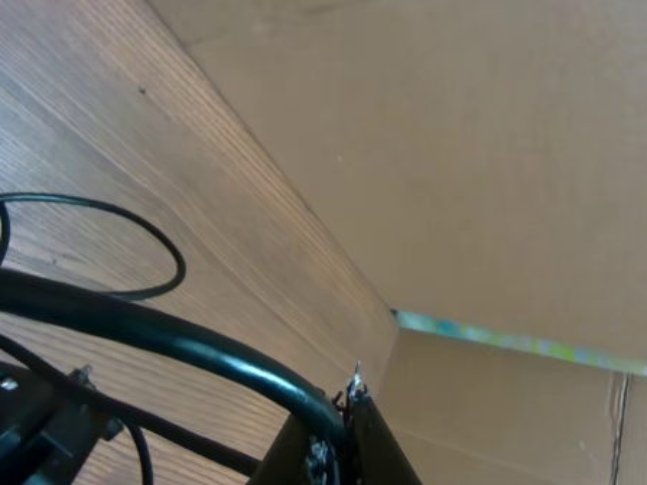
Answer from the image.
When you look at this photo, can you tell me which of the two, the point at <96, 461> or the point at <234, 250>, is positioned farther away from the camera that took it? The point at <234, 250>
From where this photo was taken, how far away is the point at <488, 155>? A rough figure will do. 50 centimeters
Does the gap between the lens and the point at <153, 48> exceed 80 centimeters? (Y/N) N
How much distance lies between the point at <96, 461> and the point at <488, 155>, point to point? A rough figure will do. 52 centimeters
